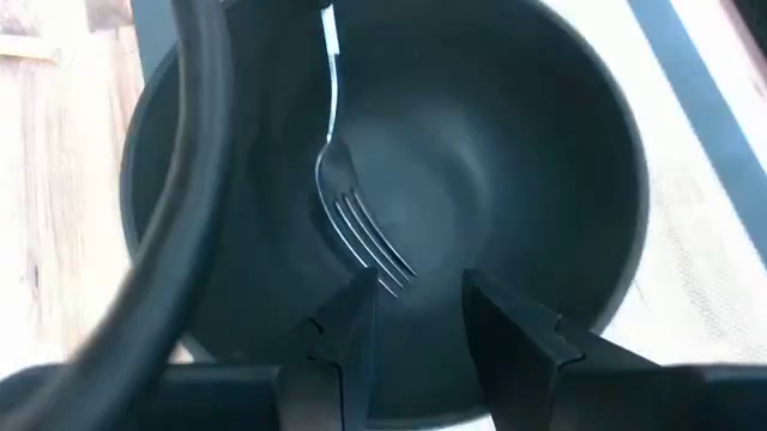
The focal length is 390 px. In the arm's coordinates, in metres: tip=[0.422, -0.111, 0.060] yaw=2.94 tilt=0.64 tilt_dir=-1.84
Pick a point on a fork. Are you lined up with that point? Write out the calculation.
Fork: pixel (354, 222)
Where the gripper would land if it went straight down: (402, 300)
Gap right in the image ≈ -0.020 m
Gap up in the image ≈ 0.034 m
Image right, in the arm's axes = (cos(yaw), sin(yaw)) = (cos(2.94), sin(2.94)) = (-0.980, 0.200)
Image up, in the arm's axes = (-sin(yaw), cos(yaw)) = (-0.200, -0.980)
Move = gap right × image right + gap up × image up = -0.020 × (-0.980, 0.200) + 0.034 × (-0.200, -0.980) = (0.013, -0.037) m
New position = tip + move = (0.422, -0.111) + (0.013, -0.037) = (0.435, -0.148) m
Distance to move = √(0.013² + (-0.037)²) = 0.039 m
Lined up (within 0.02 m)? 0.039 ≥ 0.02, so no
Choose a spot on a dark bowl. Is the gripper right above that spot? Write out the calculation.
Dark bowl: pixel (575, 156)
Where the gripper would land if it went straight down: (402, 300)
Gap right in the image ≈ 0.062 m
Gap up in the image ≈ 0.049 m
Image right, in the arm's axes = (cos(yaw), sin(yaw)) = (cos(2.94), sin(2.94)) = (-0.980, 0.200)
Image up, in the arm's axes = (-sin(yaw), cos(yaw)) = (-0.200, -0.980)
Move = gap right × image right + gap up × image up = 0.062 × (-0.980, 0.200) + 0.049 × (-0.200, -0.980) = (-0.071, -0.036) m
New position = tip + move = (0.422, -0.111) + (-0.071, -0.036) = (0.351, -0.147) m
Distance to move = √((-0.071)² + (-0.036)²) = 0.080 m
Lined up (within 0.02 m)? 0.080 ≥ 0.02, so no
